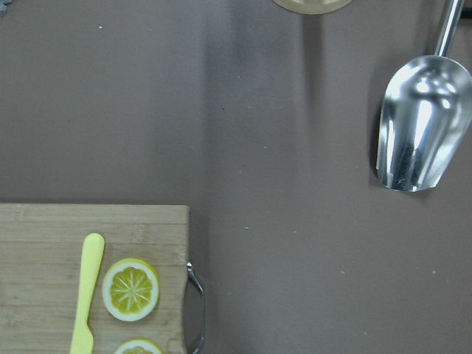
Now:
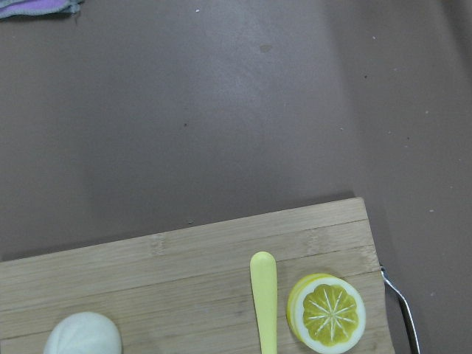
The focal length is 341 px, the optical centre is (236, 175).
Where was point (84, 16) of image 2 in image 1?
[9, 15]
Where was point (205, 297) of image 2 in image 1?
[46, 259]
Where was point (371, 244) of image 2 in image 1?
[183, 244]
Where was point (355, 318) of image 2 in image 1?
[148, 297]
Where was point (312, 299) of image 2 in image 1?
[121, 276]
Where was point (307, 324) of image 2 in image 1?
[112, 294]
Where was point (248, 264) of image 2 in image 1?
[83, 241]
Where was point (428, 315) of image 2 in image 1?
[221, 308]
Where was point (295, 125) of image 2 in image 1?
[156, 138]
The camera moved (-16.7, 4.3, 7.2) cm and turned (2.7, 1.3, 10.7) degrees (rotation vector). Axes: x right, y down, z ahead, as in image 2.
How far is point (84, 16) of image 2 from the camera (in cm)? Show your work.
In image 1: (9, 15)
Lens distortion: small
Corrected for the turn = (9, 15) rotated by (-2.7, -1.3, -10.7) degrees = (-23, 77)
Shift in x = -23 - 84 = -107 px
Pixels from centre = -23 - 236 = -259 px
Depth = (focal length · move right - pixels from centre · move ahead) / shift = (341 · (-16.7) - (-259) · 7.2) / (-107) = (-5694.7 - (-1864.8)) / (-107) = -3829.9 / (-107) = 35.8 cm
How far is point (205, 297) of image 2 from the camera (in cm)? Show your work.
In image 1: (46, 259)
Lens distortion: small
Corrected for the turn = (46, 259) rotated by (-2.7, -1.3, -10.7) degrees = (54, 313)
Shift in x = 54 - 205 = -151 px
Pixels from centre = 54 - 236 = -182 px
Depth = (focal length · move right - pixels from centre · move ahead) / shift = (341 · (-16.7) - (-182) · 7.2) / (-151) = (-5694.7 - (-1310.4)) / (-151) = -4384.3 / (-151) = 29.0 cm
